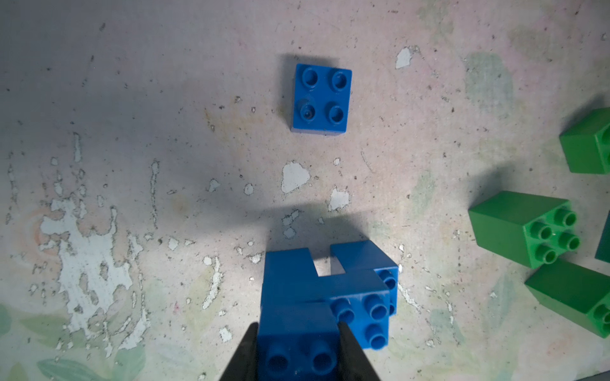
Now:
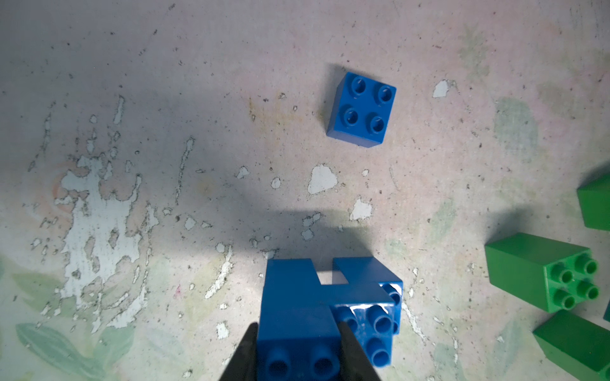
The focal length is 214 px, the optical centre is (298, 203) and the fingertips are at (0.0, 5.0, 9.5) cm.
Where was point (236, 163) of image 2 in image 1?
[205, 177]
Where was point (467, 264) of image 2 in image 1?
[452, 231]
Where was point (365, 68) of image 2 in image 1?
[318, 52]
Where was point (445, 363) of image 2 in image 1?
[441, 326]
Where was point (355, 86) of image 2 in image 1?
[306, 79]
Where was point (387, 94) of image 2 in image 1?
[342, 80]
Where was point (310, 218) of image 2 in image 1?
[289, 216]
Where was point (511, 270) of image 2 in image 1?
[494, 232]
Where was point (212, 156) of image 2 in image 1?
[180, 175]
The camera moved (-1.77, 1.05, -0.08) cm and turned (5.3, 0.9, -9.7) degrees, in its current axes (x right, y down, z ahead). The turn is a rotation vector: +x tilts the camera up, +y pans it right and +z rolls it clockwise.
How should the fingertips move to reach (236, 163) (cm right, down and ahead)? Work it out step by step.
In image 1: (205, 177)
Lens distortion: small
Without the rotation = (205, 177) rotated by (-5.3, -0.9, 9.7) degrees = (206, 181)
Parallax in x = 206 − 236 = -30 px
Pixels from centre = 206 − 298 = -92 px
Depth = (focal length × move right − pixels from centre × move ahead) / parallax = (214 × (-1.77) − (-92) × (-0.08)) / (-30) = (-378.78 − 7.36) / (-30) = -386.14 / (-30) = 12.9 cm
Right of the camera ≈ -3.7 cm
Down from the camera ≈ -2.2 cm
Offset = (right, down, depth) − fingertips = (-3.7, -2.2, 12.9) − (0.0, 5.0, 9.5) = (-3.7, -7.2, 3.4) cm
Between the fingers? no
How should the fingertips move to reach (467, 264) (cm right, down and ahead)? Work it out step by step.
In image 1: (452, 231)
Lens distortion: small
Without the rotation = (452, 231) rotated by (-5.3, -0.9, 9.7) degrees = (442, 277)
Parallax in x = 442 − 467 = -25 px
Pixels from centre = 442 − 298 = 144 px
Depth = (focal length × move right − pixels from centre × move ahead) / parallax = (214 × (-1.77) − 144 × (-0.08)) / (-25) = (-378.78 − (-11.52)) / (-25) = -367.26 / (-25) = 14.7 cm
Right of the camera ≈ 11.6 cm
Down from the camera ≈ 3.9 cm
Offset = (right, down, depth) − fingertips = (11.6, 3.9, 14.7) − (0.0, 5.0, 9.5) = (11.6, -1.1, 5.2) cm
Between the fingers? no
